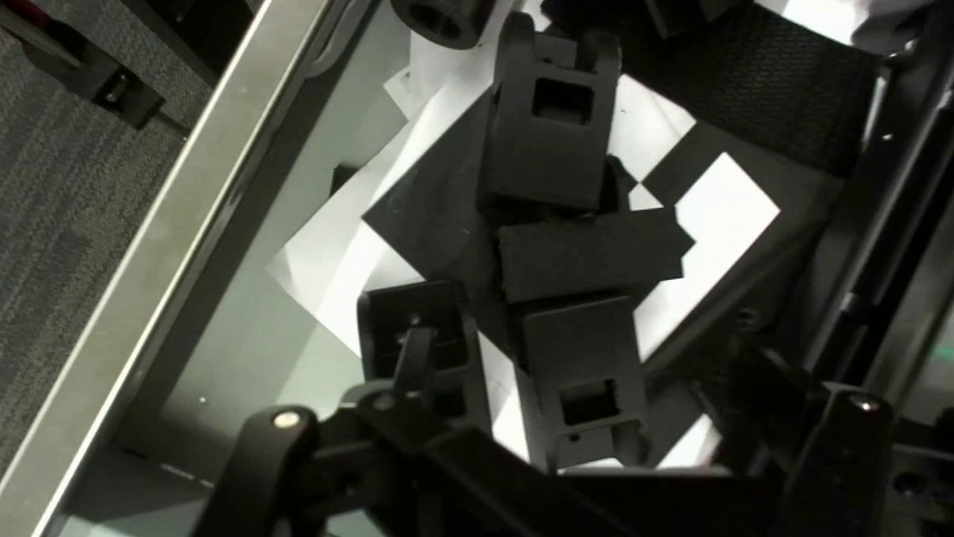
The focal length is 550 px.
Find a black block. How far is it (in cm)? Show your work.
Position in the image: (617, 250)
Edge pixels: (592, 218), (601, 290)
Apparent size = sqrt((601 - 592)**2 + (290 - 218)**2) = 73 px
Actual size ~ 3.0 cm
Depth = focal length * actual size / apparent size = 550 * 3.0 / 73 = 22.6 cm
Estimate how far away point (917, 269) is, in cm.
20.7
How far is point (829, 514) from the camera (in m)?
0.08
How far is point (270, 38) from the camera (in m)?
0.17
